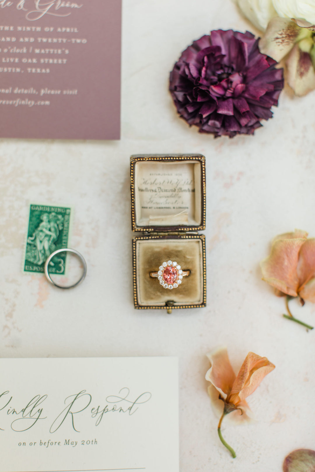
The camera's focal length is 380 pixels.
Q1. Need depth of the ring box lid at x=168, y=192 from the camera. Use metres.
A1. 0.210m.

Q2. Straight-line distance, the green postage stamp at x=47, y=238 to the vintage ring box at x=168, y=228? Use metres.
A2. 0.068m.

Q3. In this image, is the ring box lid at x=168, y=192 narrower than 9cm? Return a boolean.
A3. True

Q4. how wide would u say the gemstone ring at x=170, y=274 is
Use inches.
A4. 0.8in.

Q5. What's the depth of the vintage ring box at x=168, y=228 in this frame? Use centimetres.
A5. 20.2cm.

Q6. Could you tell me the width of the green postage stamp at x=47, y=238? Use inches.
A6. 0.9in.

